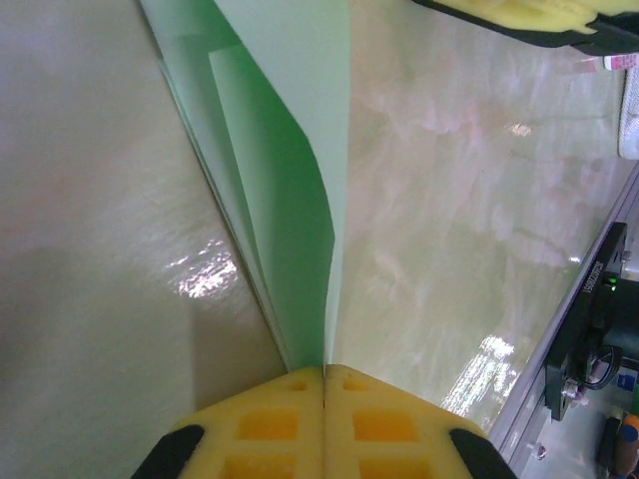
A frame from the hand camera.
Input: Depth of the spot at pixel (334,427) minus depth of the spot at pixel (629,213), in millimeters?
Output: about -378 millimetres
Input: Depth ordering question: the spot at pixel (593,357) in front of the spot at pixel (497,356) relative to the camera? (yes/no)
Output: no
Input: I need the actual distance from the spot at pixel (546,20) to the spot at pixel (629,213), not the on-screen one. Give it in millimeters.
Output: about 475 millimetres
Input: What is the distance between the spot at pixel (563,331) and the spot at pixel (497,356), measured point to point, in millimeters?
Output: about 125 millimetres
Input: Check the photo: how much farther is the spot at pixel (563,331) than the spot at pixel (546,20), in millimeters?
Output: about 202 millimetres
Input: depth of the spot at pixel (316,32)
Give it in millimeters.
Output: about 72 millimetres
